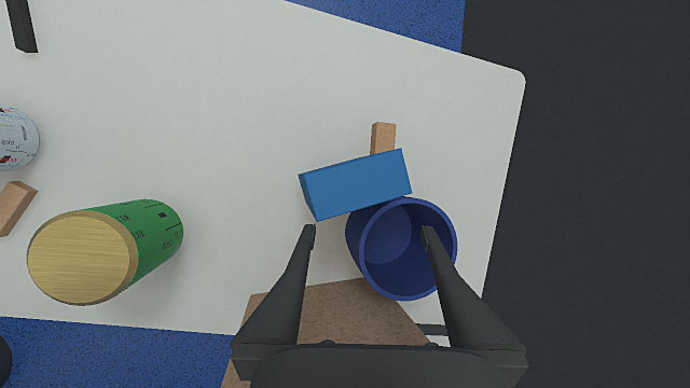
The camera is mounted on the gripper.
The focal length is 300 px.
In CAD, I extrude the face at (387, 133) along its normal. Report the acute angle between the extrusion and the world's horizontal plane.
Around 90 degrees
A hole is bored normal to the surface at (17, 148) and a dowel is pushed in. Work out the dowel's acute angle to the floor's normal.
Around 90 degrees
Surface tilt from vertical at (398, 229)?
Around 90 degrees
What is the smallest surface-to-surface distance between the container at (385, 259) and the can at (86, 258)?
Around 18.1cm
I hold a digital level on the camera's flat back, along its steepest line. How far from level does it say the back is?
Around 11 degrees
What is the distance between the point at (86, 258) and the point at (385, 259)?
Around 29.4cm
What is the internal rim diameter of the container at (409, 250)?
Around 9.2cm
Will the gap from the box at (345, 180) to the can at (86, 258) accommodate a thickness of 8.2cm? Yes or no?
Yes
